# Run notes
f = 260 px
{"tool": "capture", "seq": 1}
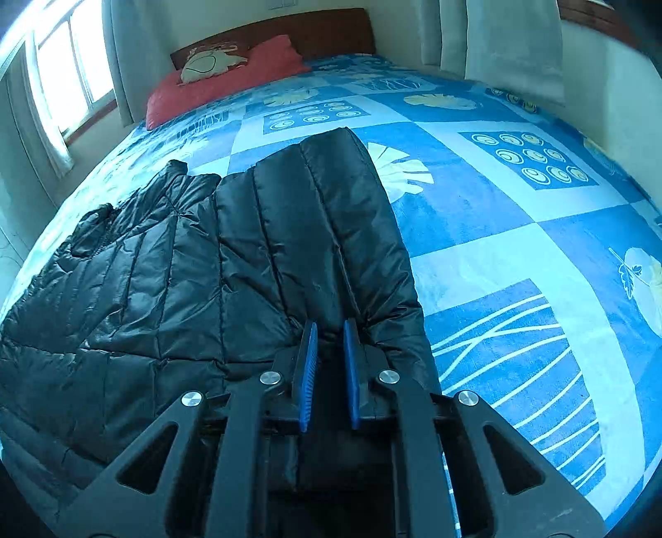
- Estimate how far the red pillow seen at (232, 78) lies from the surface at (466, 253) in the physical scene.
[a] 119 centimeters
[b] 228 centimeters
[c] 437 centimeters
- a
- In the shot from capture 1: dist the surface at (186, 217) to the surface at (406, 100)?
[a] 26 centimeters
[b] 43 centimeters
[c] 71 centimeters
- b
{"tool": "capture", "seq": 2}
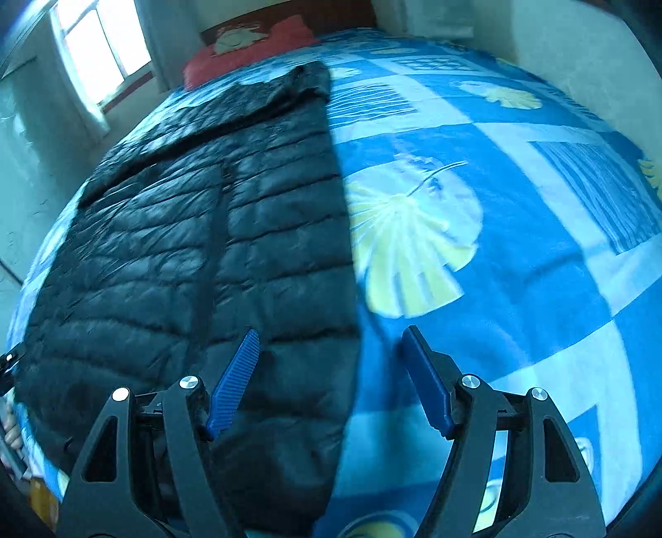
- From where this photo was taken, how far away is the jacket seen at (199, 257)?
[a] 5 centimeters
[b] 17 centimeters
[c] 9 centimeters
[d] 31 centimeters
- b
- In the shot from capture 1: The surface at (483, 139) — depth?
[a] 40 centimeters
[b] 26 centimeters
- b
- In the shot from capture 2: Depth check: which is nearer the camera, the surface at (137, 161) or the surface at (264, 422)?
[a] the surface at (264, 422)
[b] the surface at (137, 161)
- a
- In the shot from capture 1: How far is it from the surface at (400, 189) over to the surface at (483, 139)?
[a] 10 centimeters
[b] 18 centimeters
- b
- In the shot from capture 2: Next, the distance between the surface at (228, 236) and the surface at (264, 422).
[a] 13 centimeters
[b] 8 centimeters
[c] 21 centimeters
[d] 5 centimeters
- a
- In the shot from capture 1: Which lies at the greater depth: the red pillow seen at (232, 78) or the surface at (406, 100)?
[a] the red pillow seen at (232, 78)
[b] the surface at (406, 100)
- a
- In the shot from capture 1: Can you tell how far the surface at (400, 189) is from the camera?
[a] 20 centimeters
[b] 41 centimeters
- a
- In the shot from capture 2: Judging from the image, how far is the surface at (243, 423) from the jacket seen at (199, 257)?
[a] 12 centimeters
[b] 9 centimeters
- a
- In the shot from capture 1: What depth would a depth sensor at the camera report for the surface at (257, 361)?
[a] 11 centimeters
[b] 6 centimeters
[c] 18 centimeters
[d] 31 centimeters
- a
